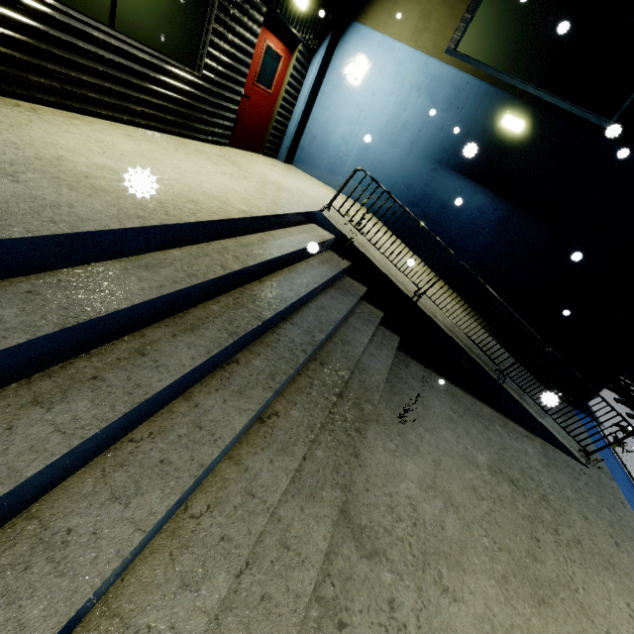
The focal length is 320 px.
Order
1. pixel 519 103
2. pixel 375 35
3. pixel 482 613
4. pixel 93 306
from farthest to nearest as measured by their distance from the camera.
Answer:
pixel 375 35 → pixel 519 103 → pixel 482 613 → pixel 93 306

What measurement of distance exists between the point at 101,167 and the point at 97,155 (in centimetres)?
38

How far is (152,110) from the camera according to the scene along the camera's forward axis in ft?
16.2

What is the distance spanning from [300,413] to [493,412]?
4.37 meters

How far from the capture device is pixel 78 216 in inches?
85.7

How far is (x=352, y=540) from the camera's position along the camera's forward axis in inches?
108

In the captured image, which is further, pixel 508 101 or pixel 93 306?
pixel 508 101

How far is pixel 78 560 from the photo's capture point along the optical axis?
141 cm

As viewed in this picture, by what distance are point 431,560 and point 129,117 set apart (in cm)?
669

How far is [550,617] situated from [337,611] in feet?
7.42

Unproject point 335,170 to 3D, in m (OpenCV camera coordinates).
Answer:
(0.51, -4.07, 8.83)

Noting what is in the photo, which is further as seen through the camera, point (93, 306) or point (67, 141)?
point (67, 141)

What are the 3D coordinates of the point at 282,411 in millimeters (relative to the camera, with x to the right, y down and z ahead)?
(-317, 878, 2941)

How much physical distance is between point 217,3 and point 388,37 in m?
4.45

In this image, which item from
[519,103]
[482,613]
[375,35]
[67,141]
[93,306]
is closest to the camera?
[93,306]

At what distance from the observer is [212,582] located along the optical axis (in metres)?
1.74

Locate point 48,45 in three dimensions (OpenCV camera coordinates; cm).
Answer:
(-296, -299, 349)

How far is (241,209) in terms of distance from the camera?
152 inches

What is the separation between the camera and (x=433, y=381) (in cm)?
566

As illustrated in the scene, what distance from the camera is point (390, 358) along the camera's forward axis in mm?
5172

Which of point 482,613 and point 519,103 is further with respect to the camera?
point 519,103

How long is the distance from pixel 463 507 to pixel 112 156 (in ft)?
18.0

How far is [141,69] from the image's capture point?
4.46 m
